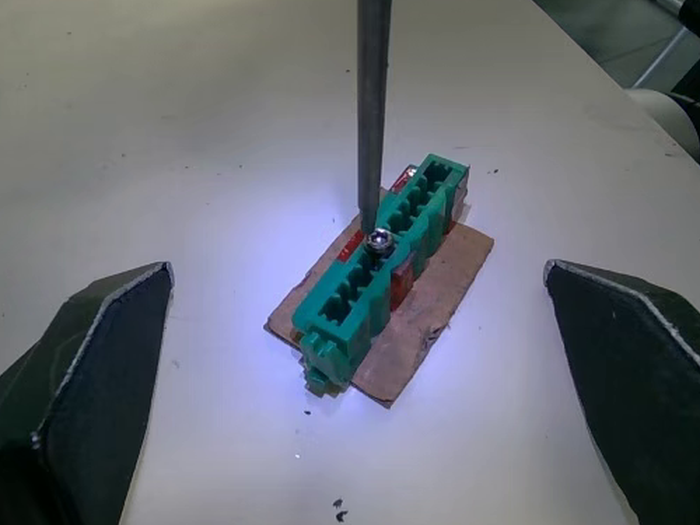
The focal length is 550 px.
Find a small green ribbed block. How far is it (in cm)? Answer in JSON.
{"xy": [343, 311], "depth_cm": 9.5}
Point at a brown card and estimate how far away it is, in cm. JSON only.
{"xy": [419, 321], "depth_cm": 10.3}
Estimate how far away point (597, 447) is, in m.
0.089
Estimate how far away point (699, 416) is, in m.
0.064
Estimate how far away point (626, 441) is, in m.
0.076
